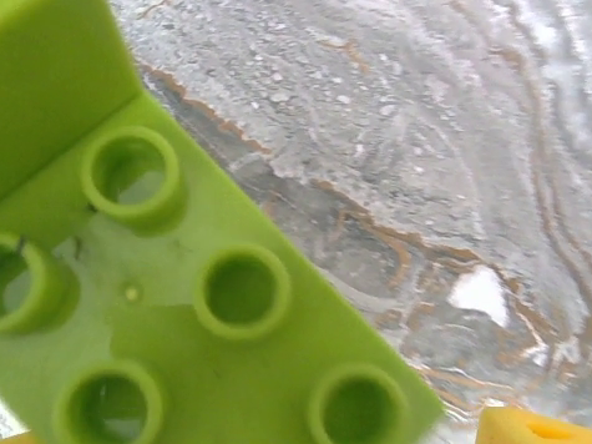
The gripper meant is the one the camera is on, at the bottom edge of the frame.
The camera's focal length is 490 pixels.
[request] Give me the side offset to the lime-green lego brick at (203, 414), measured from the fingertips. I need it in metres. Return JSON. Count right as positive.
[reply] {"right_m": -0.012}
